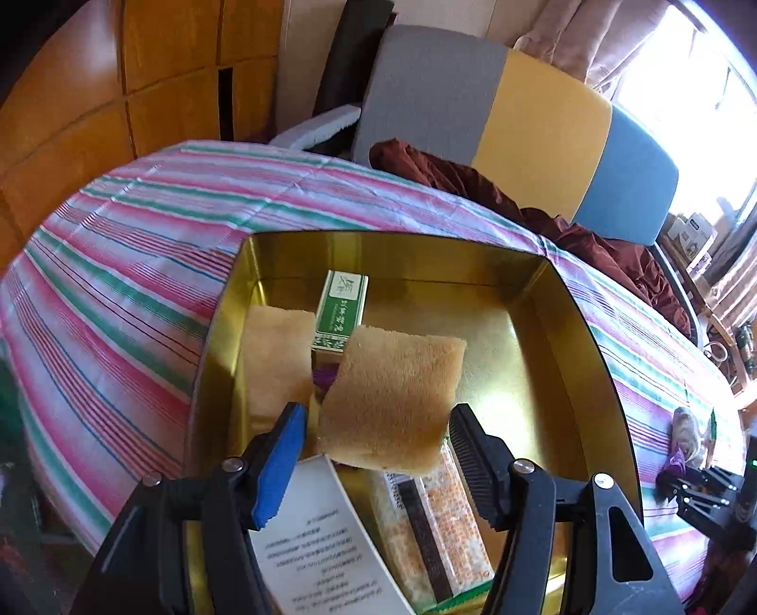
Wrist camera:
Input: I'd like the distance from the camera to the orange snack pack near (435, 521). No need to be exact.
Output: around 0.13m
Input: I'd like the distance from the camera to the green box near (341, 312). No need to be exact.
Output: around 0.20m
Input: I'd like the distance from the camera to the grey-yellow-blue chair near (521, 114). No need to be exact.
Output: around 0.61m
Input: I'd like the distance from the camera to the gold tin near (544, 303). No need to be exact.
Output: around 0.25m
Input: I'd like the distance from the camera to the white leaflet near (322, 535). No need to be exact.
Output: around 0.10m
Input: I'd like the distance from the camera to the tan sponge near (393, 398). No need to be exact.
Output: around 0.12m
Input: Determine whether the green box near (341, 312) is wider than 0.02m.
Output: yep
